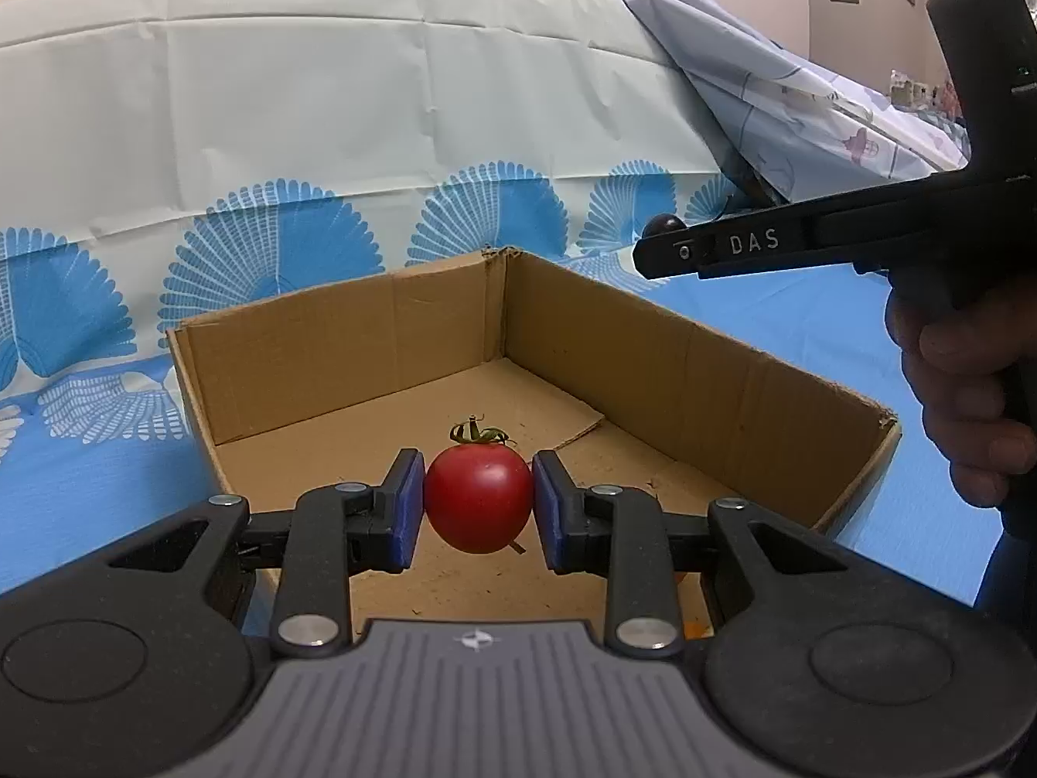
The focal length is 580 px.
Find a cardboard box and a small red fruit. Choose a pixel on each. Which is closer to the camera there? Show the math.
Cardboard box: pixel (305, 388), depth ≈ 41.7 cm
Small red fruit: pixel (478, 486), depth ≈ 13.4 cm
Depths: 13.4 < 41.7
Closer to the camera: small red fruit
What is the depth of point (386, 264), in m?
0.681
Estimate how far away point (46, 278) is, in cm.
44.5
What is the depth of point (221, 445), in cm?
39.0
